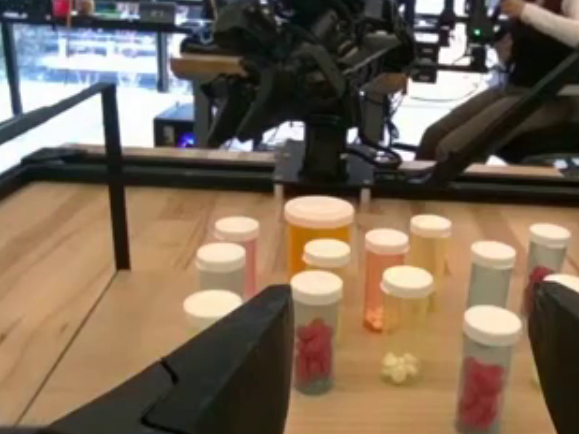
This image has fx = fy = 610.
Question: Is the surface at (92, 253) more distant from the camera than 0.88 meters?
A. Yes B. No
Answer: B

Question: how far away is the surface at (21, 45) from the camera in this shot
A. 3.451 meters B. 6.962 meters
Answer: A

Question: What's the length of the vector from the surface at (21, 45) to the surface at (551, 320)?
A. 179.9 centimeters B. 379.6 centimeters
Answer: B

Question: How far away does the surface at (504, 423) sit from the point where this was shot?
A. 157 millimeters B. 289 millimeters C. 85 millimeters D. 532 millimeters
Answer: B

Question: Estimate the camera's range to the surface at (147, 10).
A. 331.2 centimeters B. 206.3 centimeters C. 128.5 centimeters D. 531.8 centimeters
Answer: A

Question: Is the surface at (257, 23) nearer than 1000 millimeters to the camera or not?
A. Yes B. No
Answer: A

